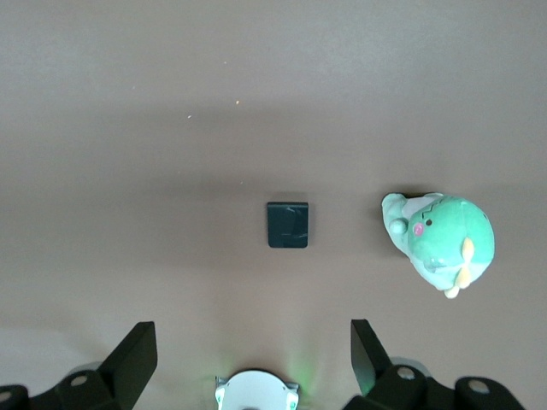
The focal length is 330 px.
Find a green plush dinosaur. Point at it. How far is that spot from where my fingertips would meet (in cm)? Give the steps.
Where the fingertips would meet: at (253, 326), depth ≈ 16.4 cm
Green plush dinosaur: at (444, 241), depth ≈ 40.1 cm
Ahead = object depth - fingertip depth = 40.1 - 16.4 = 23.7 cm
Right of the fingertips ≈ 21.7 cm
Down from the fingertips ≈ -1.7 cm
Straight-line distance = √(ahead² + right² + down²) = √(23.7² + 21.7² + (-1.7)²) = 32.2 cm
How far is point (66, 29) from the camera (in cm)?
50.3
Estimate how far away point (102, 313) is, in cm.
70.3
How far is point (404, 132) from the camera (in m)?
0.521
